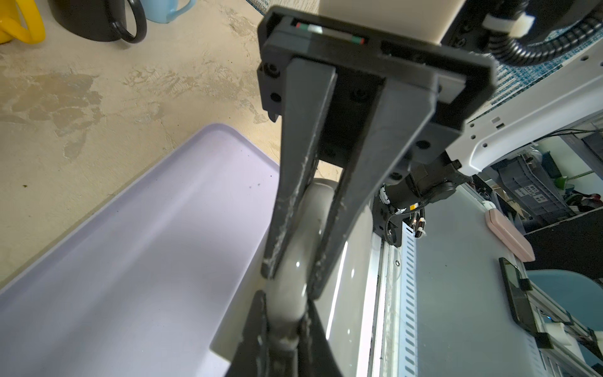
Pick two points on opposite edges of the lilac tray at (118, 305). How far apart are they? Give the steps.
Real span ≈ 16.6 cm
Edges: (94, 214), (207, 355)
Apparent span = √((207 − 94)² + (355 − 214)²) = 181 px
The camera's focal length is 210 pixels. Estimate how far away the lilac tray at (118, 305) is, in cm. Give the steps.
Distance from the camera = focal length × real span / apparent span = 210 × 16.6 / 181 = 19.3 cm
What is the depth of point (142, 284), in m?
0.20
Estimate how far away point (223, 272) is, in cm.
23.4
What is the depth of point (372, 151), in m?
0.08
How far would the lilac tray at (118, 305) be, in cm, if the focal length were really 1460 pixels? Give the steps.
Distance from the camera = focal length × real span / apparent span = 1460 × 16.6 / 181 = 133.9 cm
